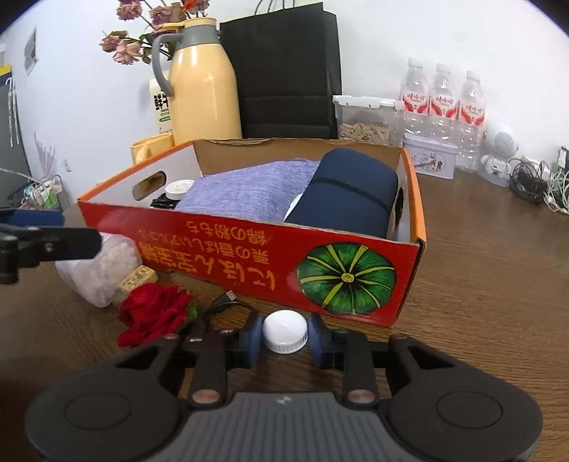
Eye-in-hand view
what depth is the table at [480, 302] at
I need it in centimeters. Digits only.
17.6
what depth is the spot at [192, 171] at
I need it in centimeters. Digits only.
40.0
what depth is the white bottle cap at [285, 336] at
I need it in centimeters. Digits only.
13.6
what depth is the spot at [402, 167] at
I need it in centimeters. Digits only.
26.6
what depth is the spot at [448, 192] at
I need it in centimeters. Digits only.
35.6
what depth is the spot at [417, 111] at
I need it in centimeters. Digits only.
42.3
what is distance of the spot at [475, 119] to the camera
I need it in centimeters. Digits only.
37.1
